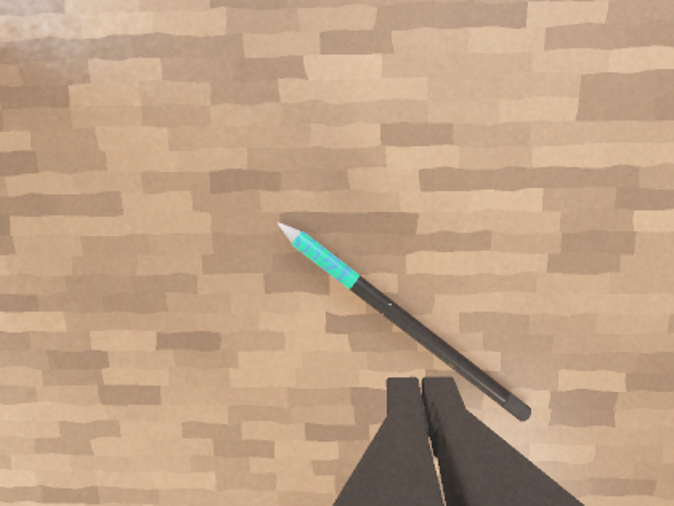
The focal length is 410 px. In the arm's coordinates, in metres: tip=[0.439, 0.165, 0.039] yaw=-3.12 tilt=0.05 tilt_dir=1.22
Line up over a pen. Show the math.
Pen: pixel (406, 322)
Going straight down, the gripper lands at: (410, 323)
Offset right in the image ≈ -0.001 m
Offset up in the image ≈ 0.001 m
Image right, in the arm's axes = (cos(yaw), sin(yaw)) = (cos(-3.12), sin(-3.12)) = (-1.000, -0.022)
Image up, in the arm's axes = (-sin(yaw), cos(yaw)) = (0.022, -1.000)
Move = offset right × image right + offset up × image up = -0.001 × (-1.000, -0.022) + 0.001 × (0.022, -1.000) = (0.001, -0.001) m
New position = tip + move = (0.439, 0.165) + (0.001, -0.001) = (0.440, 0.164) m
Length of the move = √(0.001² + (-0.001)²) = 0.001 m
Lined up to begin with (within 0.02 m)? 0.001 < 0.02, so yes
